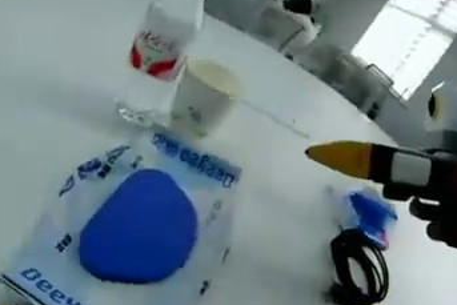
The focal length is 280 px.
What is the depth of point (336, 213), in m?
0.360
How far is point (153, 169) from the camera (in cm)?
25.2
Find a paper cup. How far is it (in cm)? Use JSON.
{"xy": [209, 87], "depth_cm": 25.9}
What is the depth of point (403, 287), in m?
0.324
